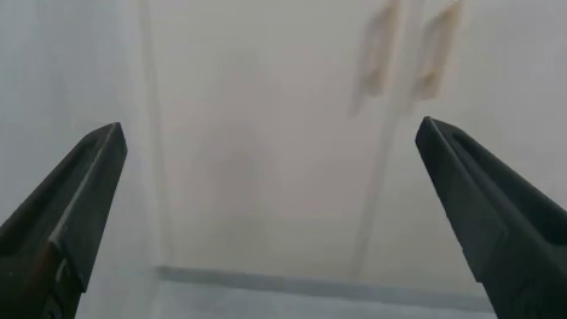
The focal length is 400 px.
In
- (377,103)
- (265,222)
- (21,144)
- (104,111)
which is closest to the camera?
(21,144)

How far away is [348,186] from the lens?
2.416 ft

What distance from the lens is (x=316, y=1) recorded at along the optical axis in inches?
22.07

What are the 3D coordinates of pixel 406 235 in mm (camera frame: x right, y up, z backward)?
(238, -148, -801)

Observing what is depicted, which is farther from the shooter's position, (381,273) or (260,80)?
(381,273)

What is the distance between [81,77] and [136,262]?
1.264ft

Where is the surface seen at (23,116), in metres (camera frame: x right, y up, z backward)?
(-0.270, 0.044, -0.381)

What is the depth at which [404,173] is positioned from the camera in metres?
0.722

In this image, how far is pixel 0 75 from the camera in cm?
34.6

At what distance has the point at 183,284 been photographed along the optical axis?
3.025ft

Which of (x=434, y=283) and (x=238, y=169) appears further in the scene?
(x=434, y=283)

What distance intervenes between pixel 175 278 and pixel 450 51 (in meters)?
0.734

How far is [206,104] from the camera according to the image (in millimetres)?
643

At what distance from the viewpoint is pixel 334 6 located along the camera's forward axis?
1.851 ft

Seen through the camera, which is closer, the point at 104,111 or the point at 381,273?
the point at 104,111

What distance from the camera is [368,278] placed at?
0.870 metres

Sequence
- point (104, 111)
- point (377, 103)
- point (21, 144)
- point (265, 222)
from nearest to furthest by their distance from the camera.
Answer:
point (21, 144) < point (104, 111) < point (377, 103) < point (265, 222)

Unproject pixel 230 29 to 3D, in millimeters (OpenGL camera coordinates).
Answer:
(-80, 194, -579)

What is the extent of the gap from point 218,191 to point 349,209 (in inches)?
9.93

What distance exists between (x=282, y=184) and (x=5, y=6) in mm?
504

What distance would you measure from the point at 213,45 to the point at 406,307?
0.745 meters

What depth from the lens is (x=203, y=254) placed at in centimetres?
82.4

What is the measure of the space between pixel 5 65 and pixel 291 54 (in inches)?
15.06
